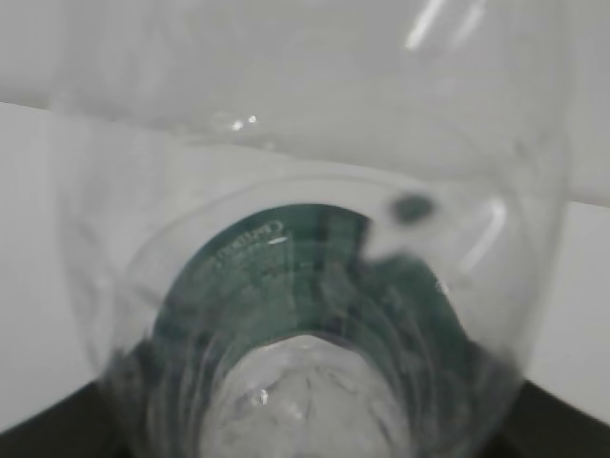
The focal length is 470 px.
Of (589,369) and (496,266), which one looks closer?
(589,369)

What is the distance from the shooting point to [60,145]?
0.374 metres

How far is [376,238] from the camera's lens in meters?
0.329

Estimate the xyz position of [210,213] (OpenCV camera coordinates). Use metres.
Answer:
(-0.068, 0.001, 0.327)

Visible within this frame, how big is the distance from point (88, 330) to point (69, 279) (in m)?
0.041

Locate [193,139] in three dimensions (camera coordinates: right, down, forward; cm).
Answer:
(-9.4, -5.9, 38.7)

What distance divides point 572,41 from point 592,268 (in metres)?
0.161

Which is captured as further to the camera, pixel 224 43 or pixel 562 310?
pixel 224 43

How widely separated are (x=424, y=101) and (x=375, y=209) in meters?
0.100

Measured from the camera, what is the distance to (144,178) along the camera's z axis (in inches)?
13.65

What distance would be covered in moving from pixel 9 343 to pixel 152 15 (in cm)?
25.0

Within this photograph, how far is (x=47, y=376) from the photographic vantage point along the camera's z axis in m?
0.229

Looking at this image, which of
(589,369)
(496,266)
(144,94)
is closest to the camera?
(589,369)

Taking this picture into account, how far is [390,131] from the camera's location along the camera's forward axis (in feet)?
1.300

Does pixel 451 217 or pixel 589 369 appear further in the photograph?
pixel 451 217

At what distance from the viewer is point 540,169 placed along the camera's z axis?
403 millimetres

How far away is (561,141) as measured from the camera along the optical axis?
38.4cm

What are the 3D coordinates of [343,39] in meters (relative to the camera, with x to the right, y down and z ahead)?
(0.027, -0.130, 0.354)

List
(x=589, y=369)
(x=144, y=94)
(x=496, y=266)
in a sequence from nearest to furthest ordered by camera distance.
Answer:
(x=589, y=369), (x=496, y=266), (x=144, y=94)

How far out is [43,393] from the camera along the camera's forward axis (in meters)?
0.223

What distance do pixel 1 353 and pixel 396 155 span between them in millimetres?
312

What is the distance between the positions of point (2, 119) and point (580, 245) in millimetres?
471

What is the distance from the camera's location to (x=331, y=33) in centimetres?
35.2
